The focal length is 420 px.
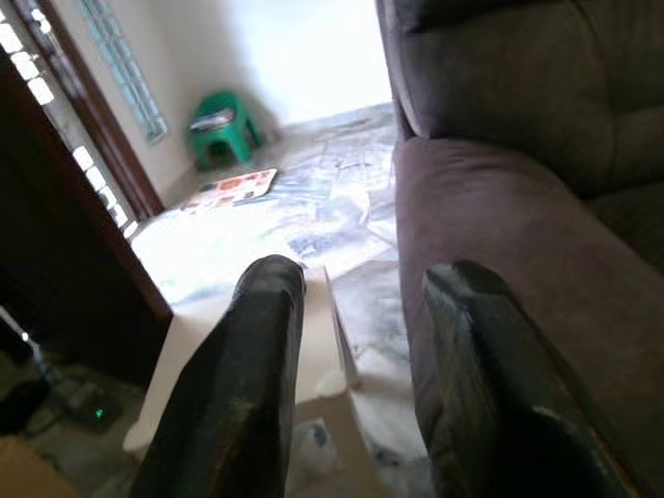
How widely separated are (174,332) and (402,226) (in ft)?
1.817

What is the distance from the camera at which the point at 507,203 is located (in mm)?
535

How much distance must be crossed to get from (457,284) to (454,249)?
40.4cm

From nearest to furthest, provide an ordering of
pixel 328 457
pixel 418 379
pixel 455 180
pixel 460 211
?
pixel 418 379 → pixel 460 211 → pixel 455 180 → pixel 328 457

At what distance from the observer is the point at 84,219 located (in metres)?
0.784

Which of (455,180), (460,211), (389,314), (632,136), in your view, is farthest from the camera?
(389,314)

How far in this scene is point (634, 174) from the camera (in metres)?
0.782

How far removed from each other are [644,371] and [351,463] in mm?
576

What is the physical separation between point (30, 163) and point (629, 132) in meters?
1.089

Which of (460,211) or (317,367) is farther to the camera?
(317,367)

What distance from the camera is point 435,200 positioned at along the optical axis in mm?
599

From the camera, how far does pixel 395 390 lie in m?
1.008

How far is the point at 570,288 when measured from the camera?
0.379 m

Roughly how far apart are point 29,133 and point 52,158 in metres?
0.051

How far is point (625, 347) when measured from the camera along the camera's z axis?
325mm

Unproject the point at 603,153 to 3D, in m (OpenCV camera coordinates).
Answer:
(0.494, -0.177, 0.772)

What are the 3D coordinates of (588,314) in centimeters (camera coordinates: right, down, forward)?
(21.2, 5.6, 35.1)

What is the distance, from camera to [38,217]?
2.809 feet

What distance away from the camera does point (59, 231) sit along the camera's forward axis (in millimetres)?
855

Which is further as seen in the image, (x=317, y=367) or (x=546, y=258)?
(x=317, y=367)

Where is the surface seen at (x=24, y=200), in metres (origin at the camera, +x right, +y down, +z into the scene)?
(-0.627, -0.096, 0.840)

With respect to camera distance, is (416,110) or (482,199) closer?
(482,199)

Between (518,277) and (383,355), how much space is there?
756 mm
